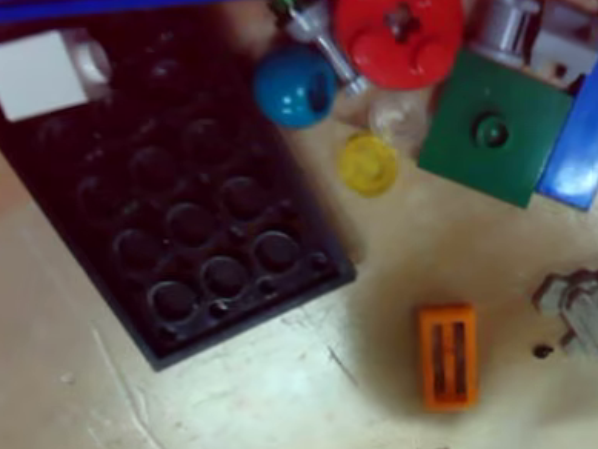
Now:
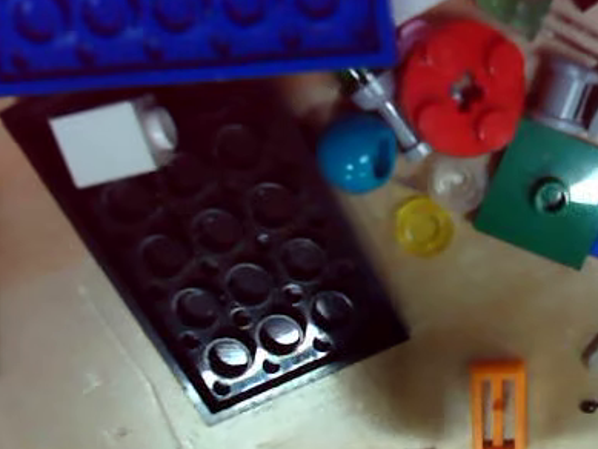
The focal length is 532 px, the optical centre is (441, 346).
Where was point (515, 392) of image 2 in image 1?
[466, 337]
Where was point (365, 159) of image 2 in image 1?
[301, 91]
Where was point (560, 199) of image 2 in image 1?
[503, 134]
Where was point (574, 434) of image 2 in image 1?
[527, 380]
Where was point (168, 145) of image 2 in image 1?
[100, 78]
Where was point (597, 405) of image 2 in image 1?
[550, 349]
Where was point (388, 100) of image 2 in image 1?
[323, 31]
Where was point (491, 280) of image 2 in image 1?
[438, 220]
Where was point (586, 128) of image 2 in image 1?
[526, 60]
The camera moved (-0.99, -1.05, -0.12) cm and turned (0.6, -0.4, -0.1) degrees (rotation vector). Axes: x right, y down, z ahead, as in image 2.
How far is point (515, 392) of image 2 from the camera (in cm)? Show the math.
Match in image 1: (466, 337)
Lens distortion: small
Without the rotation = (466, 337) rotated by (-0.6, 0.4, 0.1) degrees = (470, 343)
Disparity in y = 343 - 392 = -49 px
Pixels from centre = 343 - 346 = -3 px
Depth = (focal length · move down - pixels from centre · move ahead) / disparity = (532 · (-1.05) - (-3) · (-0.12)) / (-49) = (-558.6 - 0.36) / (-49) = -558.96 / (-49) = 11.4 cm
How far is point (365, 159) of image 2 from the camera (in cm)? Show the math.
Match in image 1: (301, 91)
Lens distortion: small
Without the rotation = (301, 91) rotated by (-0.6, 0.4, 0.1) degrees = (306, 98)
Disparity in y = 98 - 159 = -61 px
Pixels from centre = 98 - 346 = -248 px
Depth = (focal length · move down - pixels from centre · move ahead) / disparity = (532 · (-1.05) - (-248) · (-0.12)) / (-61) = (-558.6 - 29.76) / (-61) = -588.36 / (-61) = 9.6 cm
